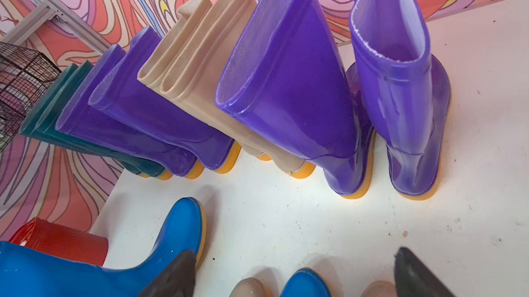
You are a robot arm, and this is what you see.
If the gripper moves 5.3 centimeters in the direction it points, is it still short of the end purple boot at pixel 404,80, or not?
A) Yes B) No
A
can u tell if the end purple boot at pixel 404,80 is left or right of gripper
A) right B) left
A
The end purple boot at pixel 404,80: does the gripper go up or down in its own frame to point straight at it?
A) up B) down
A
